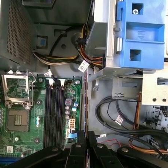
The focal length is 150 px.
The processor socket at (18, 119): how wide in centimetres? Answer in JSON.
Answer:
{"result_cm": 4.0}
